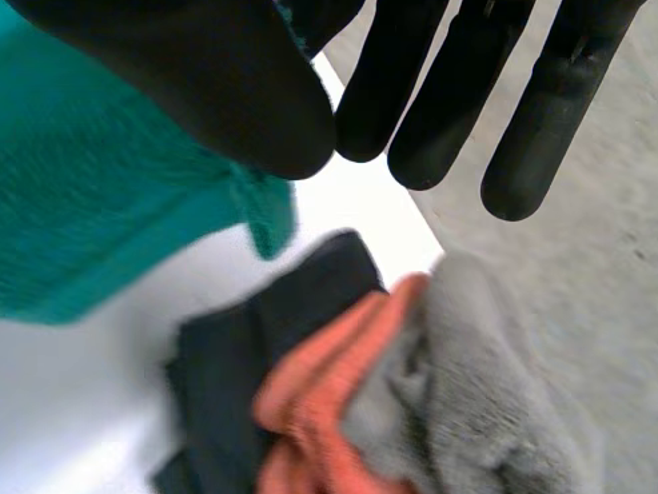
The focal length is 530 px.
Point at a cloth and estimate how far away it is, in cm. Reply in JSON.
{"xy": [457, 414], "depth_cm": 20.4}
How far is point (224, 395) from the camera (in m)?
0.27
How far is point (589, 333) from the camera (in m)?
0.66
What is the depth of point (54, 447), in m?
0.25
